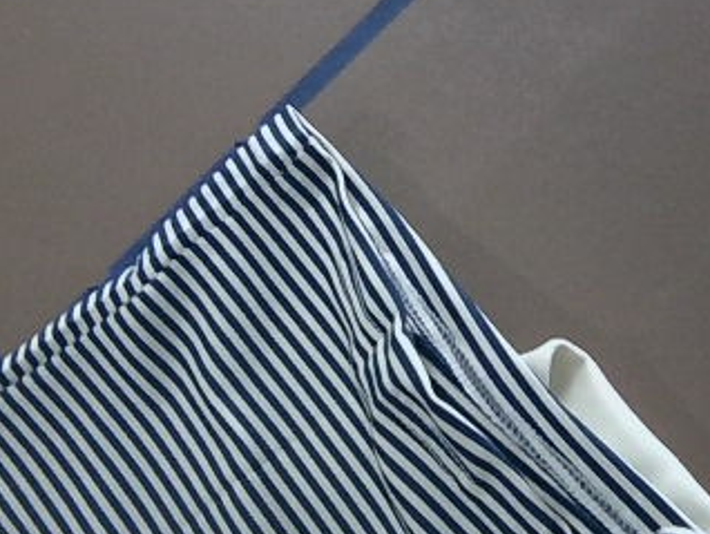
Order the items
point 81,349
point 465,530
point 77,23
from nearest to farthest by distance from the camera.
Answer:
point 465,530 → point 81,349 → point 77,23

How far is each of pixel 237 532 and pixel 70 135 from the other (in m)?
0.18

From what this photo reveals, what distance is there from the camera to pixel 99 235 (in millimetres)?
421

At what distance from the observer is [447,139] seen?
380mm

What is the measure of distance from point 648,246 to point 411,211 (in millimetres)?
87

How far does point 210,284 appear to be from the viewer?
379 mm

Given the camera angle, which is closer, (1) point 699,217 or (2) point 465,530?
(2) point 465,530

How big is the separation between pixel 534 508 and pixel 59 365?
18.3 centimetres

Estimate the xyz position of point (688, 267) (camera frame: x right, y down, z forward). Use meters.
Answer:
(0.111, 0.000, 0.334)

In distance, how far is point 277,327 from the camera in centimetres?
36.5

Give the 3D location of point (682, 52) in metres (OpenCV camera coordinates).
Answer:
(0.115, -0.076, 0.358)

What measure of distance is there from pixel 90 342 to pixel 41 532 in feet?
0.22

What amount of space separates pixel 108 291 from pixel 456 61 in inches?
6.03

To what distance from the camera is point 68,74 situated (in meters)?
0.45

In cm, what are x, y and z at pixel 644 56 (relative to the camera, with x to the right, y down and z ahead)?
(10.3, -7.5, 36.3)

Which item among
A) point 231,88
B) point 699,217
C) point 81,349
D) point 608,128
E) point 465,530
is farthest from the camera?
point 231,88

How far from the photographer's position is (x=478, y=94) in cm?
38.1

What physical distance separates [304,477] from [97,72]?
0.654ft

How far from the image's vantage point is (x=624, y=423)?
0.32 metres

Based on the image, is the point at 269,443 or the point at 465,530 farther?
the point at 269,443

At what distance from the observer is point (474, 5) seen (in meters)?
0.39

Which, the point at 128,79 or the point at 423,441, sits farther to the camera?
the point at 128,79

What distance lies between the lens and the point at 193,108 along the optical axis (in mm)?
424
